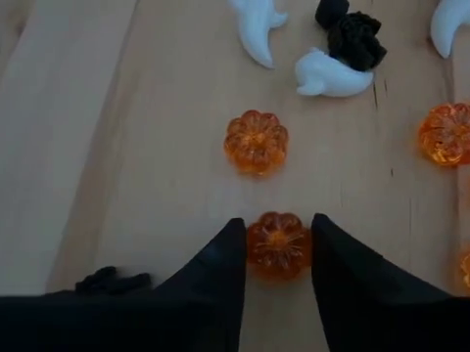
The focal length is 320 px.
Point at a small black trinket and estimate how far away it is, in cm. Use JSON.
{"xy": [110, 282], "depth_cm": 9.8}
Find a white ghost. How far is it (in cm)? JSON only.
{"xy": [328, 74], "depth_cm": 11.6}
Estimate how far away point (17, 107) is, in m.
0.12
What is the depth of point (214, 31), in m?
0.13
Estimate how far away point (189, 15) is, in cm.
13.3
